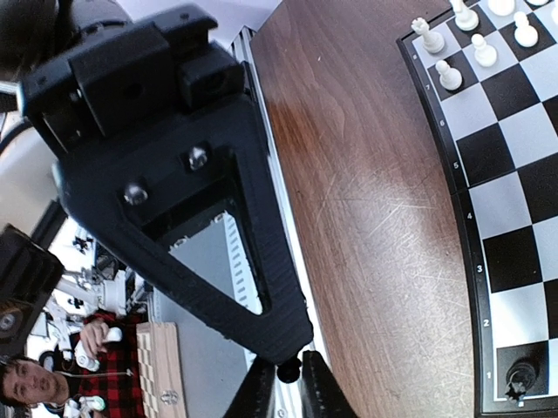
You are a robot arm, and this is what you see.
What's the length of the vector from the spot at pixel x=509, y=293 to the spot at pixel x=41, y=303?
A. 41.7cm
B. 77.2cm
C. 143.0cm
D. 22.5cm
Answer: D. 22.5cm
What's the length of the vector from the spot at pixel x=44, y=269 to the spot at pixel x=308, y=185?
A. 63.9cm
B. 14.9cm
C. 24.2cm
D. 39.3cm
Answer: C. 24.2cm
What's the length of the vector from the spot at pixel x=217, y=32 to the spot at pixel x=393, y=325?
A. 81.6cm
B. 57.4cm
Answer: B. 57.4cm
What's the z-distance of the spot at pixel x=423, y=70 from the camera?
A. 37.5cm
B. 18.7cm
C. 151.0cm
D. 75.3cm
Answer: B. 18.7cm
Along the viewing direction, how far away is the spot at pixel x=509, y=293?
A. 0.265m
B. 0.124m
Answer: B. 0.124m
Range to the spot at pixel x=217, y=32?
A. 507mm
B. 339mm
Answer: A. 507mm
